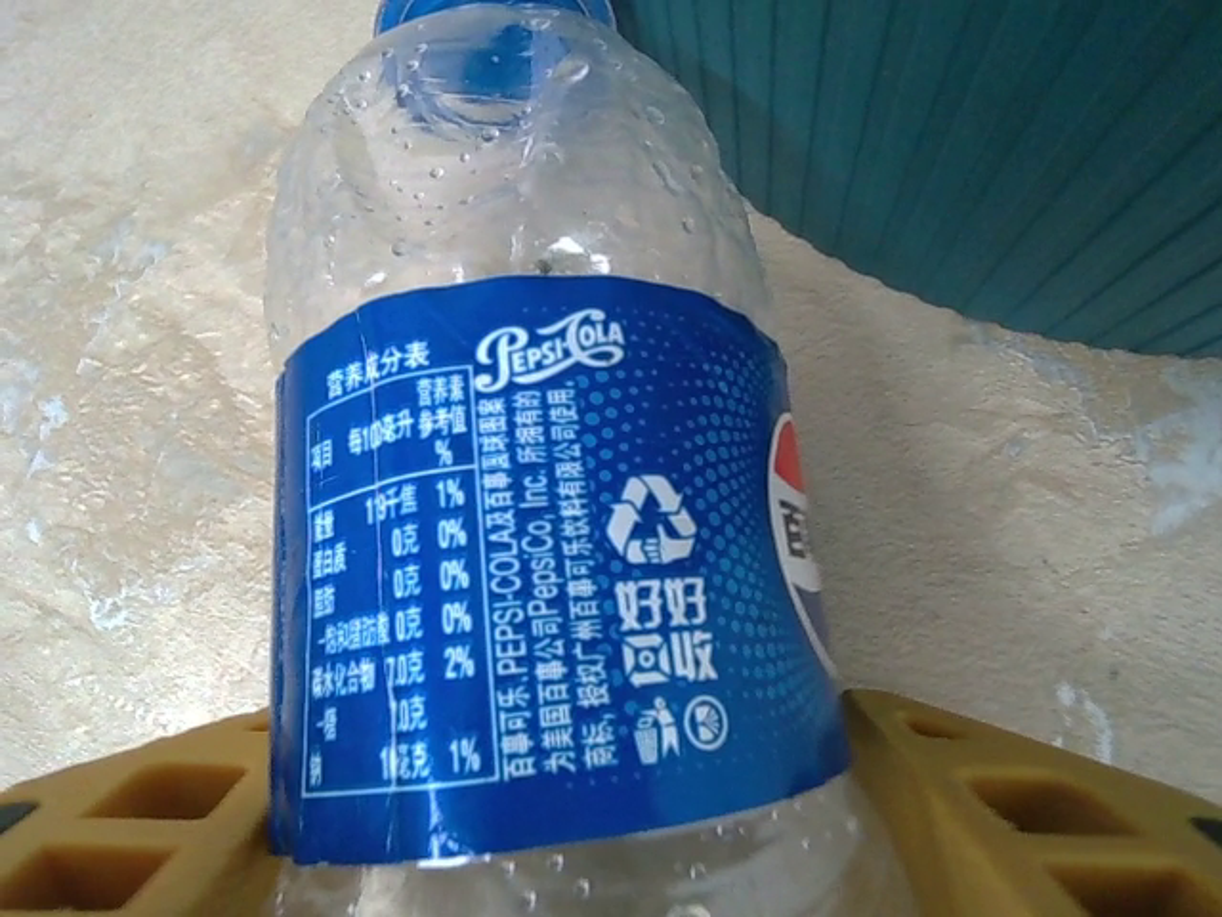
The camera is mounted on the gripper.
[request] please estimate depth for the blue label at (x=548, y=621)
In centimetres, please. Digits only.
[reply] 5.7
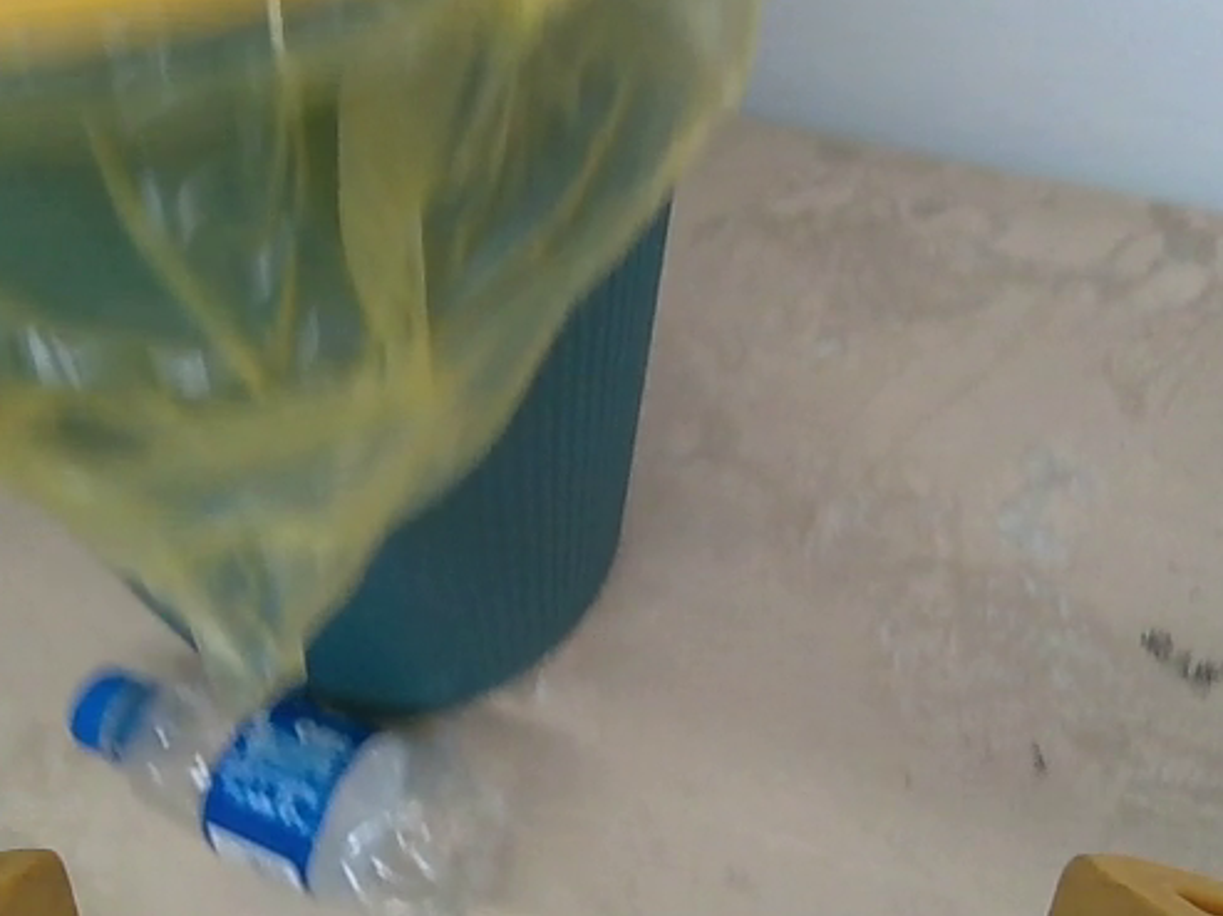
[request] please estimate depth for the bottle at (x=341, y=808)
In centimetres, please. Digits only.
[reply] 29.8
